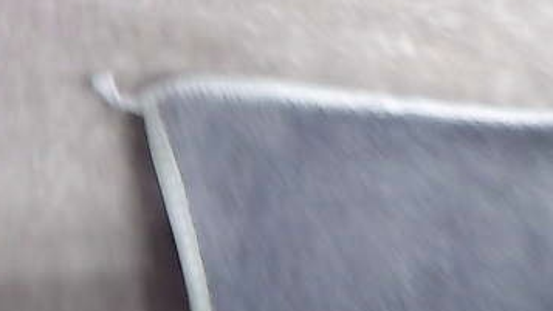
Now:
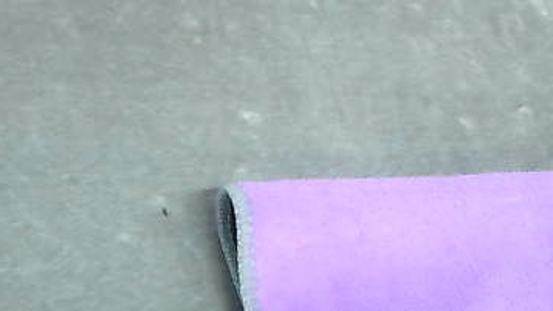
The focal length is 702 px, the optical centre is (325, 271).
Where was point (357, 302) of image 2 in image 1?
out of view
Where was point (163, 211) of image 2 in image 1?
out of view
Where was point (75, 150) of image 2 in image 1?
out of view
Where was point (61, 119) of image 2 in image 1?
out of view
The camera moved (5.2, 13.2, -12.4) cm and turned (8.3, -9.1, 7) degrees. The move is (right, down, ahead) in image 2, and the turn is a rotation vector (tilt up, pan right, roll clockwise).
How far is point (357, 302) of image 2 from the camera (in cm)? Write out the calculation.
Same point in image 1: out of view, so can't triangulate
Depth ≈ 30.7 cm
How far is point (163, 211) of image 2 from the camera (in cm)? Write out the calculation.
Same point in image 1: out of view, so can't triangulate
Depth ≈ 29.5 cm
